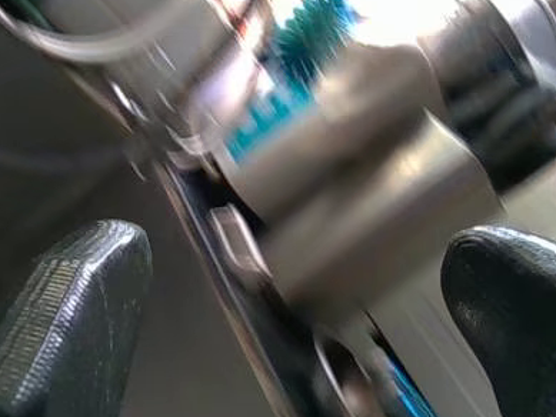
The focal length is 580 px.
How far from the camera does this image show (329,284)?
1.766ft

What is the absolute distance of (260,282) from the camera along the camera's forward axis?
1.595 feet

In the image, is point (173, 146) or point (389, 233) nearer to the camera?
point (173, 146)

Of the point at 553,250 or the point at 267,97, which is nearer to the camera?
the point at 553,250

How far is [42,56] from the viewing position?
0.451 meters

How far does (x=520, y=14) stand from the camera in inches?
23.87

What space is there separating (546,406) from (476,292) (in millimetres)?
23

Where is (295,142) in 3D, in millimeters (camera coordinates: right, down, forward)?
(17, -65, 556)

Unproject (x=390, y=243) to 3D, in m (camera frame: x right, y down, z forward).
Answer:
(0.108, 0.033, 0.540)

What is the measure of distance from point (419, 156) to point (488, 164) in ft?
0.306

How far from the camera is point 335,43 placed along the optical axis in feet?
1.550

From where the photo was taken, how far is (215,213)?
541mm

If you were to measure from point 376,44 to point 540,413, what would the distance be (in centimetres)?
51.0

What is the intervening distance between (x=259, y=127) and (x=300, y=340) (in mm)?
224

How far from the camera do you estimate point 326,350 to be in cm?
48.7

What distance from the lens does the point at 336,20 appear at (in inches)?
18.37

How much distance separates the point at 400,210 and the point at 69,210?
1.045 feet

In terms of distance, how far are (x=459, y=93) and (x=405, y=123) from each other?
7.3cm

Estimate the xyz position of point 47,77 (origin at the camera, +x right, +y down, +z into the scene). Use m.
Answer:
(-0.192, -0.110, 0.465)

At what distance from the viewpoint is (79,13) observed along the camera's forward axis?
49.8 cm

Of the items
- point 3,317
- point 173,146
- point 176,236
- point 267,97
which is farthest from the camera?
point 267,97

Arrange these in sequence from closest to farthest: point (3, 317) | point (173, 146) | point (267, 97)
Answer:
point (3, 317) → point (173, 146) → point (267, 97)
